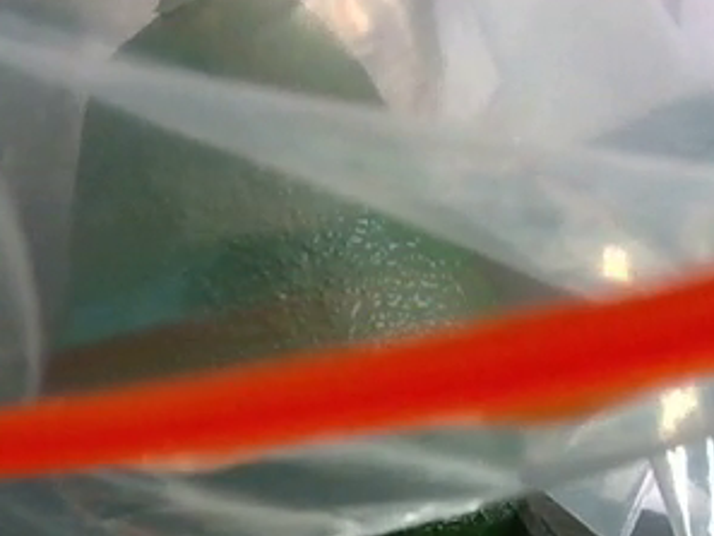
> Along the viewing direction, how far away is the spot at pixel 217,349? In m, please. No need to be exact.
~0.11 m
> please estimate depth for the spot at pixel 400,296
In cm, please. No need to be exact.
~11 cm
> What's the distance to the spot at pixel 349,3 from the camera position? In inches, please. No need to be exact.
~8 in
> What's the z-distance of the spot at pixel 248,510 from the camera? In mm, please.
~115 mm
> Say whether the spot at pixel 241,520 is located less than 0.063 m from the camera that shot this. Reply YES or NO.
NO
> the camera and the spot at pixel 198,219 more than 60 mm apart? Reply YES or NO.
YES
